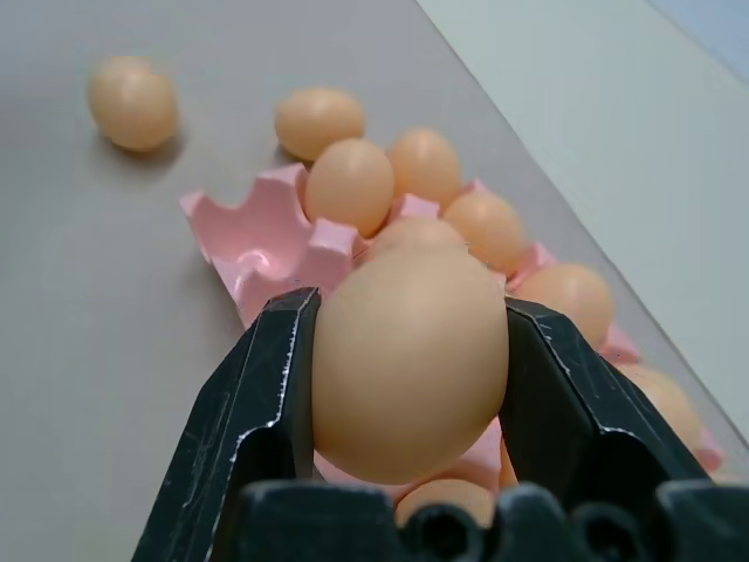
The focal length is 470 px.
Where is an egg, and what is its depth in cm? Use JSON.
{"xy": [410, 356], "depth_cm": 7.7}
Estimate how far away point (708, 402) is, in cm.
22.5
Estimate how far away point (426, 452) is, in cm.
8.0
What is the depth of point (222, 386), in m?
0.07
